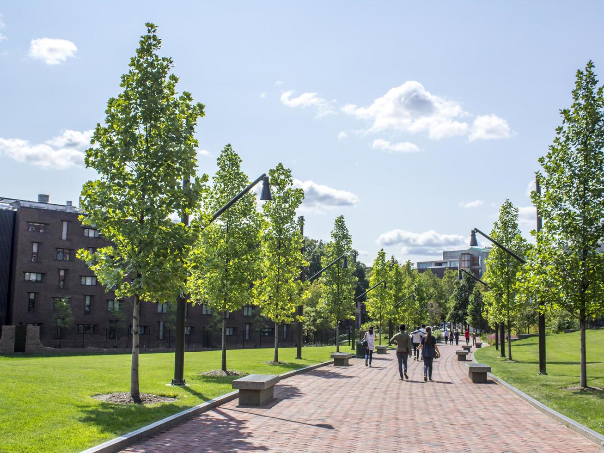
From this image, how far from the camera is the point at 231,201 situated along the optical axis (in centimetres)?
1613

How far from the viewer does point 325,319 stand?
60.4 m

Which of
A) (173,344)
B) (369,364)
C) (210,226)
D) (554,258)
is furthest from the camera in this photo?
(173,344)

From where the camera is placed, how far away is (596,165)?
16.2m

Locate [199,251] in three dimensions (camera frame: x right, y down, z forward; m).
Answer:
(-2.37, 0.57, 13.33)

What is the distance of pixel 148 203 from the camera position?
12.4m

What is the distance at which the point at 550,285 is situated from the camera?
16.7 metres

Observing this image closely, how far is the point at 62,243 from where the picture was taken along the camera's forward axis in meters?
54.0

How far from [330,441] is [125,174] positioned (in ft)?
23.2

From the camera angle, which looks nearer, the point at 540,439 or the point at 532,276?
the point at 540,439

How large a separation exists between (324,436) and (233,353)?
25749 mm

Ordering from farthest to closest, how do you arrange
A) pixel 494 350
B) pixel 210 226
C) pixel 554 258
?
pixel 494 350 → pixel 210 226 → pixel 554 258

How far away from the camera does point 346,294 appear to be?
3977cm

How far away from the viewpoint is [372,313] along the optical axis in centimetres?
5219

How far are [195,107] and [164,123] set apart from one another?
0.91m

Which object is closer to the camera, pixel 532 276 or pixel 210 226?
pixel 532 276

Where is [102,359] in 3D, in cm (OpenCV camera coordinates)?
(-967, 647, 2787)

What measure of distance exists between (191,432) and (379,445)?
3.19 m

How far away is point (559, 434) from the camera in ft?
33.2

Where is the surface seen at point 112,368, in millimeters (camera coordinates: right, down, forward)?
(-6411, 4795, 19372)

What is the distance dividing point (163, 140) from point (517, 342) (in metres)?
49.4

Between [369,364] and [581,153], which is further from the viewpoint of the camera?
[369,364]

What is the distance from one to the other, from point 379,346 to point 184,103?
101 ft
